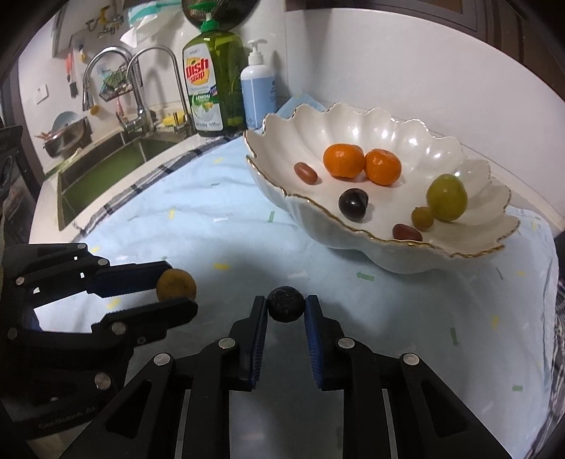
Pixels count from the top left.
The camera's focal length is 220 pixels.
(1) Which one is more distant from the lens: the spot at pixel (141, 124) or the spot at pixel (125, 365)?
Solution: spot at pixel (141, 124)
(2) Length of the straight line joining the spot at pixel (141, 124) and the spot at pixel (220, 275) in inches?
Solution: 26.7
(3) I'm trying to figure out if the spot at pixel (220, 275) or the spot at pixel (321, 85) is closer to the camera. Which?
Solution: spot at pixel (220, 275)
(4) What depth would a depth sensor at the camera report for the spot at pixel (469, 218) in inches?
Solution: 6.5
